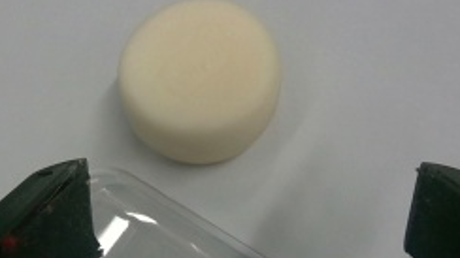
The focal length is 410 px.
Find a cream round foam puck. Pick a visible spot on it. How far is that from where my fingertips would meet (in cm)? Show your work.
Where the fingertips would meet: at (248, 198), depth ≈ 11.4 cm
Cream round foam puck: at (204, 78), depth ≈ 15.5 cm
Ahead = object depth - fingertip depth = 15.5 - 11.4 = 4.1 cm
Right of the fingertips ≈ -1.3 cm
Down from the fingertips ≈ -4.3 cm
Distance = √(ahead² + right² + down²) = √(4.1² + (-1.3)² + (-4.3)²) = 6.1 cm
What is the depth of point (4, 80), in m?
0.21
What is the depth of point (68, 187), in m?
0.09
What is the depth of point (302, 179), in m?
0.18
